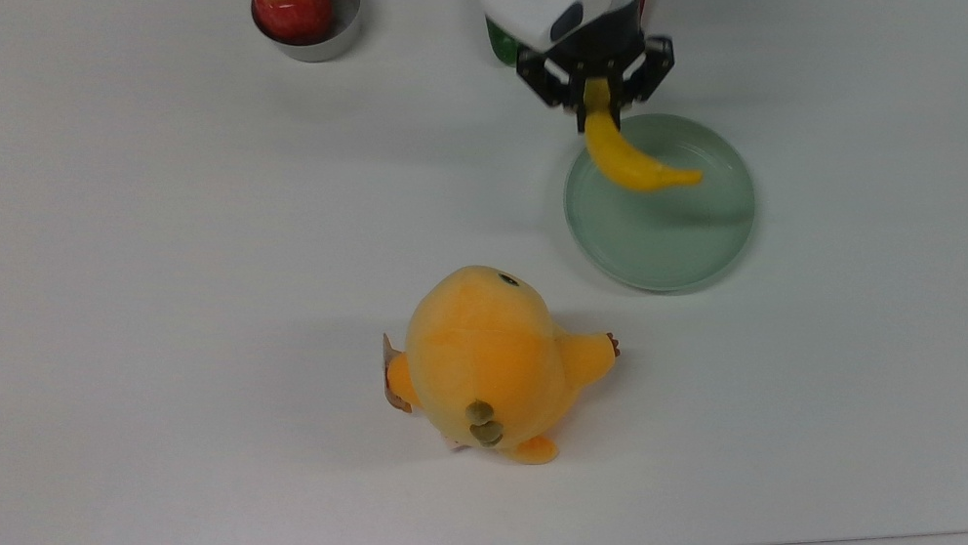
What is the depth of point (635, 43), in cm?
71.0
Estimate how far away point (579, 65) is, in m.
0.716
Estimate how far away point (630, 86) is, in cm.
76.8
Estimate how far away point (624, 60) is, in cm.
72.5
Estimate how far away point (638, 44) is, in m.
0.713
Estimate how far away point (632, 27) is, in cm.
68.1
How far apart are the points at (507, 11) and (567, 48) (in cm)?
8.4
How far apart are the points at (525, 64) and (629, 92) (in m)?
0.098
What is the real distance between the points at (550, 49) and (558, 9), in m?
0.111
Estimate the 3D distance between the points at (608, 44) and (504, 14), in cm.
9.7
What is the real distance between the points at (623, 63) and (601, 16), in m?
0.081
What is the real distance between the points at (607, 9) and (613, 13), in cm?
2.1
